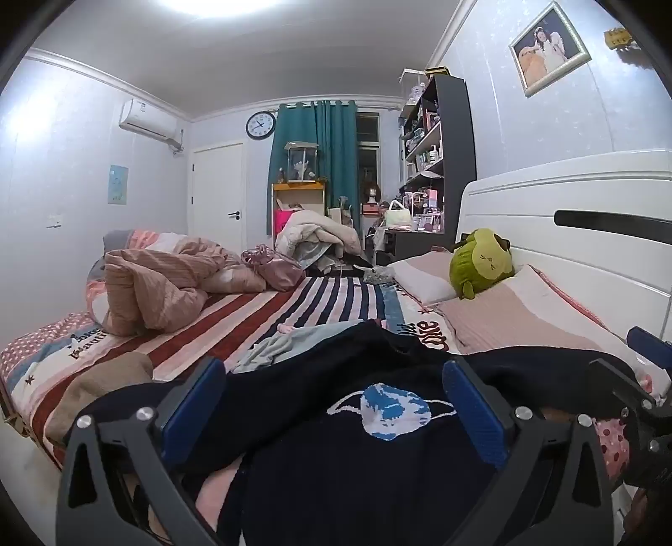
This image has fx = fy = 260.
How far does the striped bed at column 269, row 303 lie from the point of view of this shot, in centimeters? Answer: 105.9 cm
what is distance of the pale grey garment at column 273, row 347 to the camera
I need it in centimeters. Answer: 55.1 cm
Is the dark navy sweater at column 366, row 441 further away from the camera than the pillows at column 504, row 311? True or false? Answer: false
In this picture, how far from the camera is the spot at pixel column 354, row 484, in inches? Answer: 9.8 in
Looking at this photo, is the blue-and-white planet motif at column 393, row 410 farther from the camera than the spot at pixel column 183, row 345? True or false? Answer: false
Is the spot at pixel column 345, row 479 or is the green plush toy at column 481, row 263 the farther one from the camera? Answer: the green plush toy at column 481, row 263
